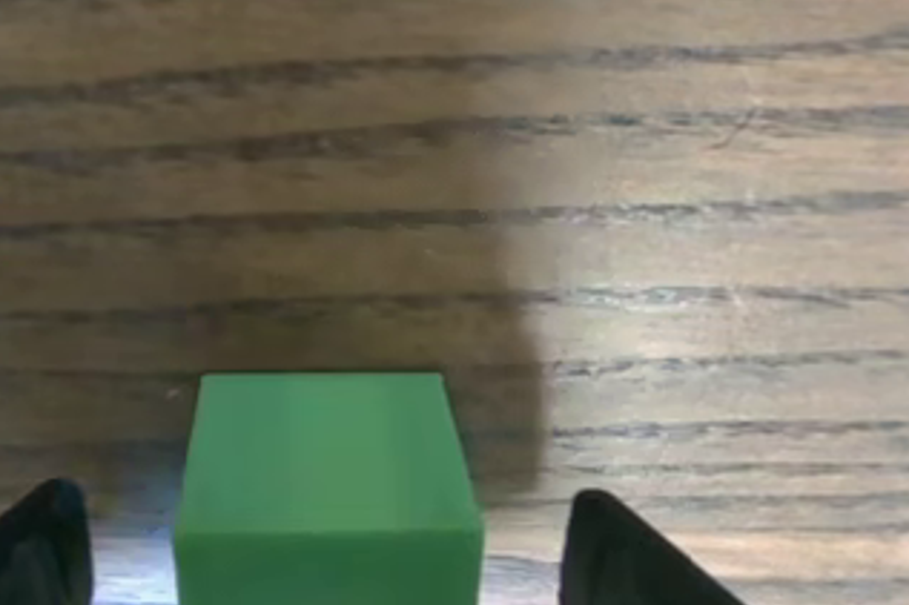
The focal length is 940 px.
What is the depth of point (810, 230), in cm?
9.7
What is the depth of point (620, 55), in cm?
9.1
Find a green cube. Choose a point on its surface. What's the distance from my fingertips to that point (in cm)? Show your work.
Where the fingertips would meet: pixel (322, 536), depth ≈ 9.9 cm
Green cube: pixel (328, 543), depth ≈ 7.7 cm
Ahead = object depth - fingertip depth = 7.7 - 9.9 = -2.2 cm
Right of the fingertips ≈ 0.0 cm
Down from the fingertips ≈ -0.6 cm
Distance = √(ahead² + right² + down²) = √((-2.2)² + 0.0² + (-0.6)²) = 2.3 cm
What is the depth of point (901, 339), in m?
0.10
